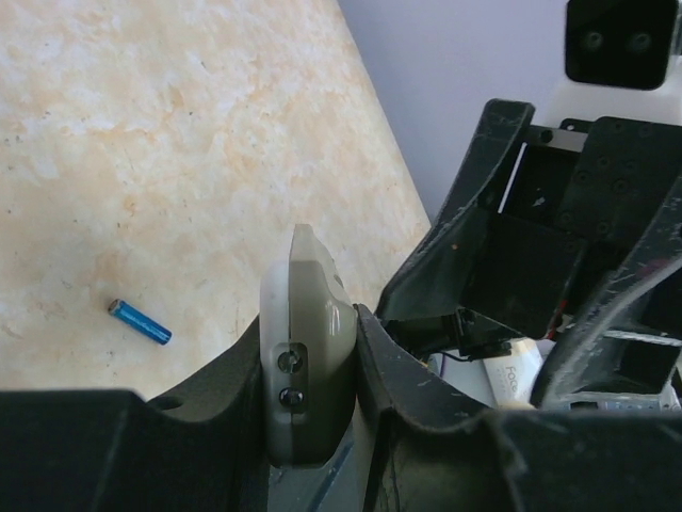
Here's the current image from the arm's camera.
(1) Find the depth of pixel (377, 89).
A: 50.6 centimeters
B: 76.4 centimeters
C: 174.3 centimeters
D: 115.4 centimeters
Solution: B
(2) How far off is pixel (326, 436) from pixel (668, 42)?
A: 20.0 centimeters
B: 13.0 centimeters
Solution: A
(3) Which lies at the greater depth: pixel (634, 179) or pixel (339, 50)?
A: pixel (634, 179)
B: pixel (339, 50)
Solution: B
